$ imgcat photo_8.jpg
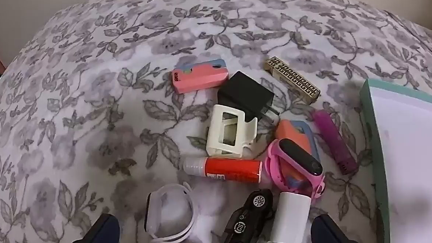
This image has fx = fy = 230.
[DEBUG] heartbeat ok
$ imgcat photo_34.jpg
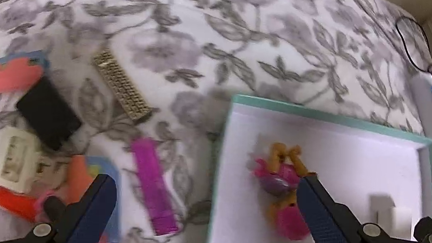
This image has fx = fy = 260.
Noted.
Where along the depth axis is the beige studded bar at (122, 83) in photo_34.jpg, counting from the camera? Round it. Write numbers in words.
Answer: twenty-two centimetres
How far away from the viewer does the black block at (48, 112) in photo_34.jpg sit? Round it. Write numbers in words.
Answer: nineteen centimetres
